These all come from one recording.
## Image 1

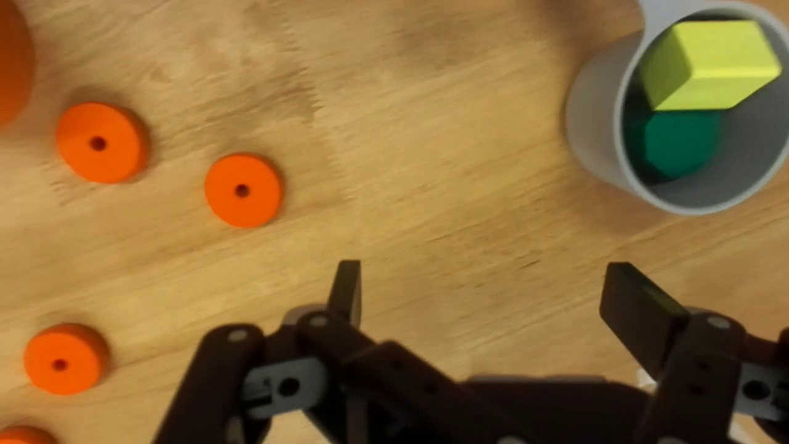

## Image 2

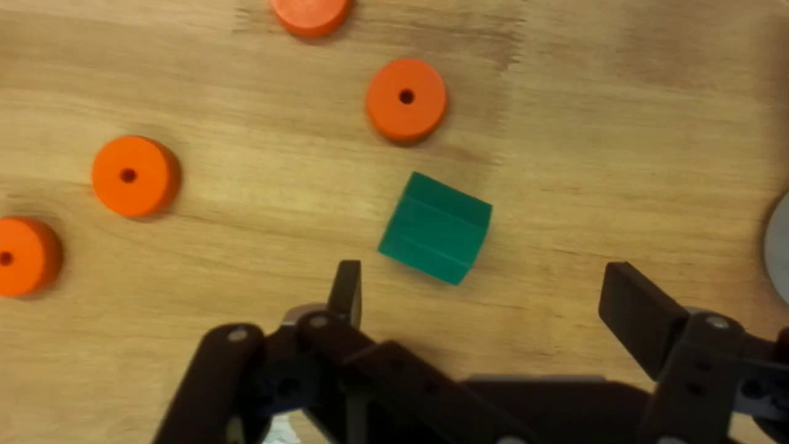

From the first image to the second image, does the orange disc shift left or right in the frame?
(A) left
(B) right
(B)

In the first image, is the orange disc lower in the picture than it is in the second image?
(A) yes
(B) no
(A)

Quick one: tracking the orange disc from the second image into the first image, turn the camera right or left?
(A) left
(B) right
(A)

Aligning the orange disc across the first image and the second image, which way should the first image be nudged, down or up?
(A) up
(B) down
(A)

